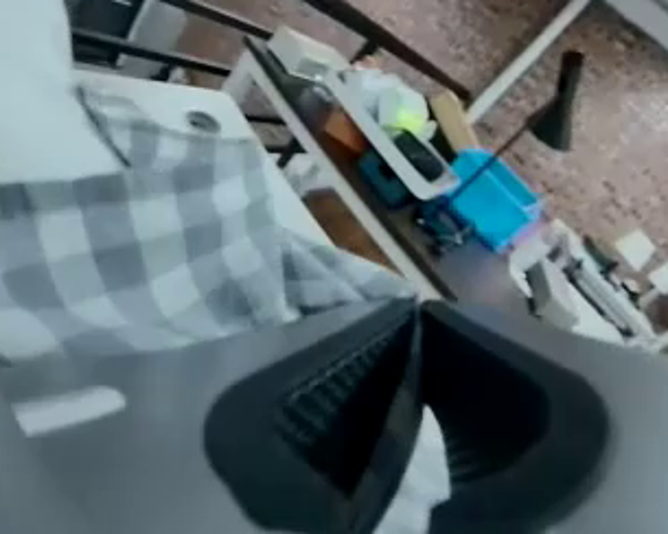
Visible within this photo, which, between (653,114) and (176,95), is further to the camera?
(653,114)

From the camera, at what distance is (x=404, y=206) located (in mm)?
727

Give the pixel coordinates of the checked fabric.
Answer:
[185,250]

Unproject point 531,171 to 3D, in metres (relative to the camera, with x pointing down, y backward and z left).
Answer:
(-0.674, -2.228, -1.543)

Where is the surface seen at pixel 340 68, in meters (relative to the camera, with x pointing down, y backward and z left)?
(-0.585, -0.881, 0.004)

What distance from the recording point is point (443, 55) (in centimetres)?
234.2

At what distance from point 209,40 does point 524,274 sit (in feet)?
17.54

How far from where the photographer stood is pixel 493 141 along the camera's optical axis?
7.629 ft

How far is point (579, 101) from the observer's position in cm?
181.9

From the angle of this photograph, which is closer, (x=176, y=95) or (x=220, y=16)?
(x=176, y=95)

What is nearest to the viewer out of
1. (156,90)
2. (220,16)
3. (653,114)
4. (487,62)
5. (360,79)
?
(156,90)

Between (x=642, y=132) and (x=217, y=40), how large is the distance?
5352mm

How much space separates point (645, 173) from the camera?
1.71 m

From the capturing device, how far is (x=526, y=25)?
6.026 feet

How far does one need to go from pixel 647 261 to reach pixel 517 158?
1348mm

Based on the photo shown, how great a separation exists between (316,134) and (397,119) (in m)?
0.20

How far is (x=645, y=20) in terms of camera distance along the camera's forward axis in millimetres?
1251

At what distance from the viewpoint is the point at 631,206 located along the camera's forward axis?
1.85m
